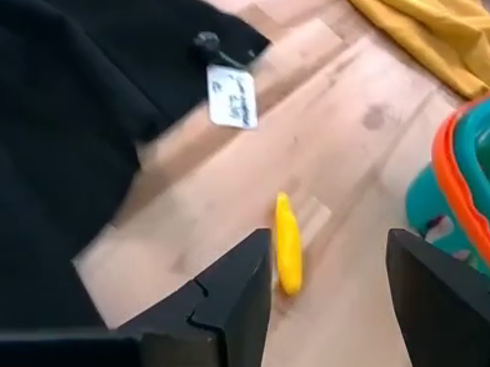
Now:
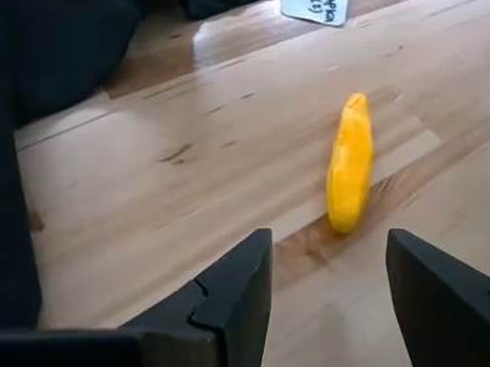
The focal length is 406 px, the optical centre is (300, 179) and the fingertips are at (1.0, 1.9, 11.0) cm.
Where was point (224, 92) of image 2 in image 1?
[193, 205]
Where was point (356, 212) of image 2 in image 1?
[299, 281]
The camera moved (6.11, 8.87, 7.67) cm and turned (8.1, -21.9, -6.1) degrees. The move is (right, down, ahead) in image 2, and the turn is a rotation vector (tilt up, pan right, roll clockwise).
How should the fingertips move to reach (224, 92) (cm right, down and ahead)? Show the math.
In image 1: (193, 205)
Lens distortion: small
Corrected for the turn = (193, 205) rotated by (-8.1, 21.9, 6.1) degrees = (345, 259)
Shift in y = 259 - 92 = 167 px
Pixels from centre = 259 - 179 = 80 px
Depth = (focal length · move down - pixels from centre · move ahead) / shift = (406 · 8.87 - 80 · 7.67) / 167 = (3601.22 - 613.6) / 167 = 2987.62 / 167 = 17.9 cm
Right of the camera = (x - centre x) · depth / focal length = (224 - 300) · 17.9 / 406 = -3.4 cm
Down from the camera = (y - centre y) · depth / focal length = (92 - 179) · 17.9 / 406 = -3.8 cm
From the fingertips = (right, down, depth) - fingertips = (-3.4, -3.8, 17.9) - (1.0, 1.9, 11.0) = (-4.4, -5.7, 6.9) cm
Would the fingertips close on that exact spot? no
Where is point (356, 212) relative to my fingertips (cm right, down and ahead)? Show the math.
In image 1: (299, 281)
Lens distortion: small
Corrected for the turn = (299, 281) rotated by (-8.1, 21.9, 6.1) degrees = (450, 364)
Shift in y = 364 - 212 = 152 px
Pixels from centre = 364 - 179 = 185 px
Depth = (focal length · move down - pixels from centre · move ahead) / shift = (406 · 8.87 - 185 · 7.67) / 152 = (3601.22 - 1418.95) / 152 = 2182.27 / 152 = 14.4 cm
Right of the camera = (x - centre x) · depth / focal length = (356 - 300) · 14.4 / 406 = 2.0 cm
Down from the camera = (y - centre y) · depth / focal length = (212 - 179) · 14.4 / 406 = 1.2 cm
From the fingertips = (right, down, depth) - fingertips = (2.0, 1.2, 14.4) - (1.0, 1.9, 11.0) = (1.0, -0.7, 3.4) cm
Would the fingertips close on that exact spot? no
